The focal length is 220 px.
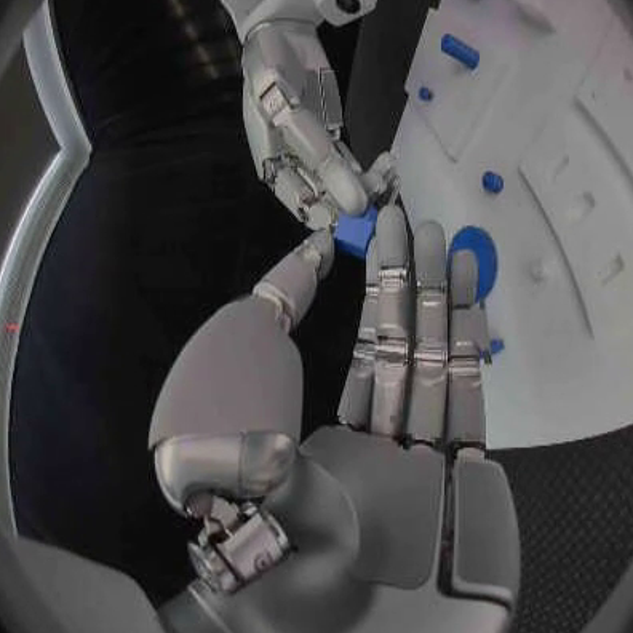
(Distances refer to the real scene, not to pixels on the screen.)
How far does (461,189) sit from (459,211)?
0.063 feet

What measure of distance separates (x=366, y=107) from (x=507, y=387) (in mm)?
505

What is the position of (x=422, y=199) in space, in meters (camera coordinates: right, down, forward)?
(0.139, -0.124, 0.245)

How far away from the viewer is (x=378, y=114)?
348mm

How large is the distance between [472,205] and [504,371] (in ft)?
0.421

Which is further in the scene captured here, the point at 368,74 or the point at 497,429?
the point at 368,74

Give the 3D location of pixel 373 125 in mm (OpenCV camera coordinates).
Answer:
(116, -323, 374)

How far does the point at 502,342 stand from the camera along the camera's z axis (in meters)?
0.142

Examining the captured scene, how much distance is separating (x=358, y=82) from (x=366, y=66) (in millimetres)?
59

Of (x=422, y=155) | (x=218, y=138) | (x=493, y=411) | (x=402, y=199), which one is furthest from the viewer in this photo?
(x=218, y=138)

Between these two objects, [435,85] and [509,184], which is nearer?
[509,184]

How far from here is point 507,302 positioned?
0.135 m

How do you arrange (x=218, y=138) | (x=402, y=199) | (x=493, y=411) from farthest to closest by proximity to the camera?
1. (x=218, y=138)
2. (x=402, y=199)
3. (x=493, y=411)

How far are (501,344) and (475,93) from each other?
183mm

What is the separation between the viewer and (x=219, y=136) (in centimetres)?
99.8

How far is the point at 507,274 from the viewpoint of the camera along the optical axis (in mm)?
132

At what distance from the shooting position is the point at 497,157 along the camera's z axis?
0.121m

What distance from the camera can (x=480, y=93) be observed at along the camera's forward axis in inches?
4.42

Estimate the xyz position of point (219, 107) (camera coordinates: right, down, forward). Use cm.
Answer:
(-62.9, -103.8, 103.8)

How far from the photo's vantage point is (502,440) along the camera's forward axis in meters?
0.137

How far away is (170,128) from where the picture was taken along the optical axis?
3.369 ft

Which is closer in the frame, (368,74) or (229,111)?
(368,74)

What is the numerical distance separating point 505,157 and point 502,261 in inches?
2.81
